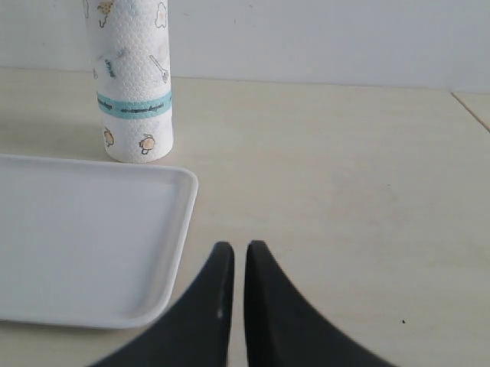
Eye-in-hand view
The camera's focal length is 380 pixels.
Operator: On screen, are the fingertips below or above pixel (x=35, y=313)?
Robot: Above.
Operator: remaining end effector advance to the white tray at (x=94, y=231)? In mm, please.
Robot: 212 millimeters.
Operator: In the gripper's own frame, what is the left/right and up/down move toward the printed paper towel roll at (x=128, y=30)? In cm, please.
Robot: 10.7 centimeters to the left / 6.8 centimeters up.
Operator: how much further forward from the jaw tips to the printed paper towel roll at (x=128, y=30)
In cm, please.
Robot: 28.6 centimeters.
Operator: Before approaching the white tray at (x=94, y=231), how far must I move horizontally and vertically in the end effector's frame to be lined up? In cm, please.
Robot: 13.7 centimeters to the left / 10.8 centimeters down.
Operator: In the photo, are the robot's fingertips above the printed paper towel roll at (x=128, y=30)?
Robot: No.
